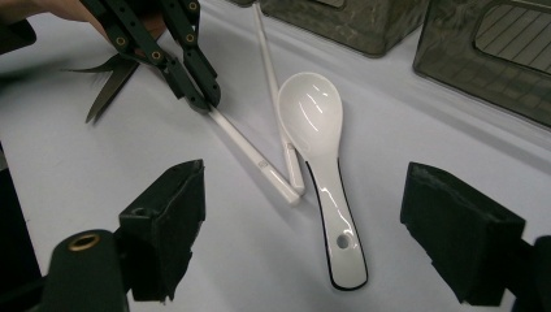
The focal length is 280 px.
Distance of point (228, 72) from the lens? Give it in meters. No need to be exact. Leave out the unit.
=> 0.25
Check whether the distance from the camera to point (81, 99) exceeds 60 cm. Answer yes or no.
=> No.
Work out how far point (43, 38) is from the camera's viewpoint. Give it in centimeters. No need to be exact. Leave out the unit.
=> 36
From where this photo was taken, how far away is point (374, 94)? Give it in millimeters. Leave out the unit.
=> 202
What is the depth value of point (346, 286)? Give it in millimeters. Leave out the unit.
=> 130
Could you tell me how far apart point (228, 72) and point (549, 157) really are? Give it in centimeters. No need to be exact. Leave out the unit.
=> 22
